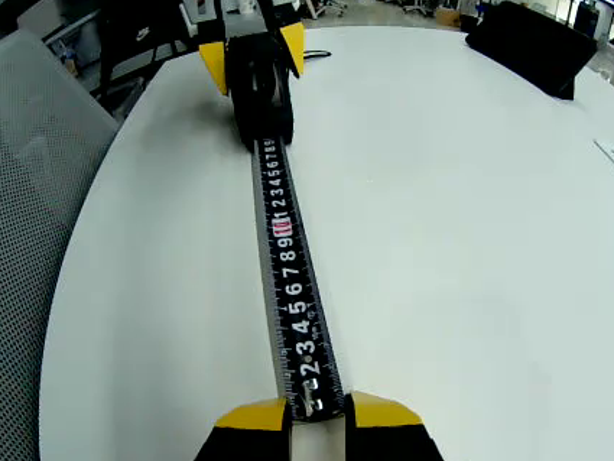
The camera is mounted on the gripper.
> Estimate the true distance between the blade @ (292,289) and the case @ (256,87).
The distance is about 146 mm.
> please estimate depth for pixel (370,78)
I'd estimate 326 mm.
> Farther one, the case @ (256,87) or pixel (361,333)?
The more distant is the case @ (256,87).
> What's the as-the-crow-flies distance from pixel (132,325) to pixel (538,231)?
Around 270 mm.
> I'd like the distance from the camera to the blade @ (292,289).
147 mm or so.
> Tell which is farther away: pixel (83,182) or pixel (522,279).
Pixel (83,182) is the farther one.
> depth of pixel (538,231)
171 mm from the camera.
